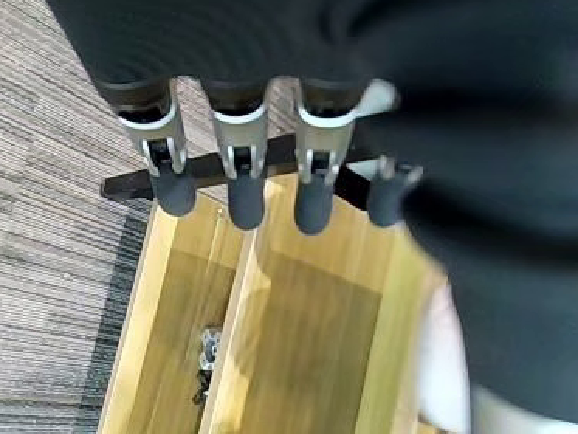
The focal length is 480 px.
Q: So how far away from us is the spot at pixel (x=199, y=262) in this picture? Answer in a sentence.
A: Its depth is about 62.7 cm.
Q: Tell me how far into the scene the spot at pixel (x=36, y=431) sits, measured from the camera. Answer in a sentence.
A: I'd say 58.4 cm.
Q: closer one? the spot at pixel (x=8, y=165) / the spot at pixel (x=290, y=299)
Tell me briefly.
A: Looks like the spot at pixel (x=290, y=299).
Q: I need to know which of the spot at pixel (x=268, y=276) and the spot at pixel (x=389, y=151) is farther from the camera. Tell me briefly.
A: Farther: the spot at pixel (x=268, y=276)
Q: For this image, is the spot at pixel (x=515, y=361) less than 4 cm away from the camera?
A: No
